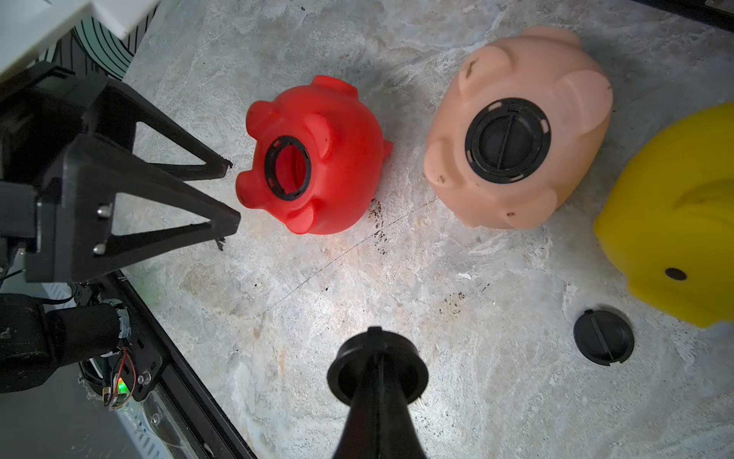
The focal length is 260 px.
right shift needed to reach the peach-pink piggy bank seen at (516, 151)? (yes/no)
Yes.
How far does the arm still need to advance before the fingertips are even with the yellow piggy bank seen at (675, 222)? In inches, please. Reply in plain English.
The approach depth from the fingertips to the yellow piggy bank seen at (675, 222) is about 2.1 inches.
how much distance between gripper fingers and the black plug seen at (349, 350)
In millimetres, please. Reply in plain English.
The gap from the gripper tips to the black plug seen at (349, 350) is around 16 millimetres.
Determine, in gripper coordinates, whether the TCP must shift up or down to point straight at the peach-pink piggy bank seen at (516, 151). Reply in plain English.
In the end effector's frame, the vertical direction toward the peach-pink piggy bank seen at (516, 151) is up.
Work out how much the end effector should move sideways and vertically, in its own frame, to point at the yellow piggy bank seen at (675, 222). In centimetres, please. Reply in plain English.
Aligning the claw with the yellow piggy bank seen at (675, 222) in the gripper's frame takes 14.9 centimetres to the right and 3.2 centimetres up.
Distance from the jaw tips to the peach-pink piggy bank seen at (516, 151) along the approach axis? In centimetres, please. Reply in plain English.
Ignoring sideways offset, the peach-pink piggy bank seen at (516, 151) is ahead of the fingertips along the gripper's pointing direction by 8.7 centimetres.
